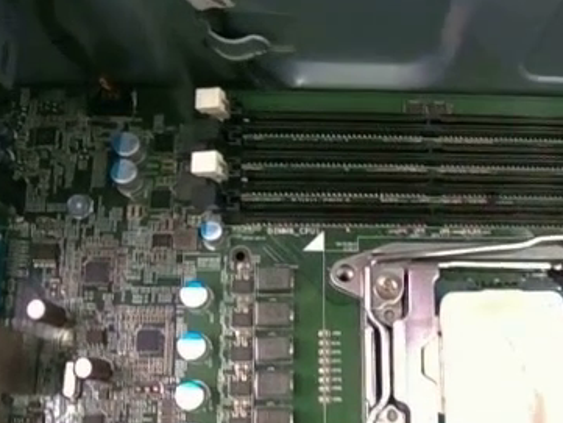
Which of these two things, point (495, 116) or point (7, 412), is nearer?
point (7, 412)

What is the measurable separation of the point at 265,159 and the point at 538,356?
0.10m

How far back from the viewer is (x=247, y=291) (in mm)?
190

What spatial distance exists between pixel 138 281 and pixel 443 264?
9.4cm

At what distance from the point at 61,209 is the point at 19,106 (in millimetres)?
39

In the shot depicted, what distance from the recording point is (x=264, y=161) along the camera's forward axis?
0.661 feet

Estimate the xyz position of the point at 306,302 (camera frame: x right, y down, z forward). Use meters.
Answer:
(0.008, 0.028, 0.189)

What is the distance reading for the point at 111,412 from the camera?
0.595 ft

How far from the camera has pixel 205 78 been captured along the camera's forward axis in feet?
0.69

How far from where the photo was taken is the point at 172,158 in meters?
0.21

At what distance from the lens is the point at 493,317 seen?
0.581 ft

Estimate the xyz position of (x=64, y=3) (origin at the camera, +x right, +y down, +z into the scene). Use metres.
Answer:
(-0.056, -0.054, 0.173)

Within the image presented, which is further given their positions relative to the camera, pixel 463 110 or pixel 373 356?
pixel 463 110

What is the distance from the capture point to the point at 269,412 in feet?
0.57

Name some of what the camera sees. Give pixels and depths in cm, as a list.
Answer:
- cpu [507, 364]: 17.3 cm
- board [88, 200]: 20.0 cm

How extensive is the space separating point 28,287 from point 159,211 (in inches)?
1.77

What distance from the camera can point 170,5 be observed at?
0.578ft
